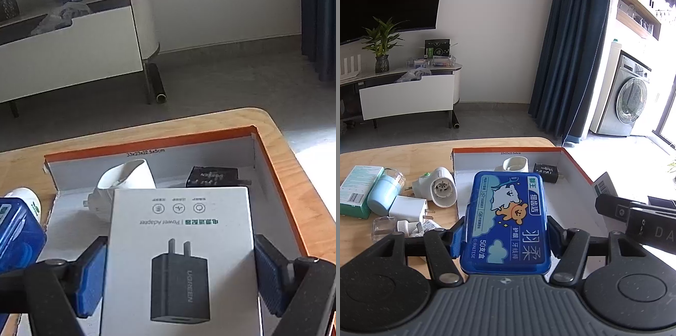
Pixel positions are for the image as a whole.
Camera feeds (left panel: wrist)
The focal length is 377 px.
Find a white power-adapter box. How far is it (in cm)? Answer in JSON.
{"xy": [181, 255], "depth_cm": 11.7}
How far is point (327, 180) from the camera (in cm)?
93.6
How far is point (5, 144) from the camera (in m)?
1.33
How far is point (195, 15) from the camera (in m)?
1.57
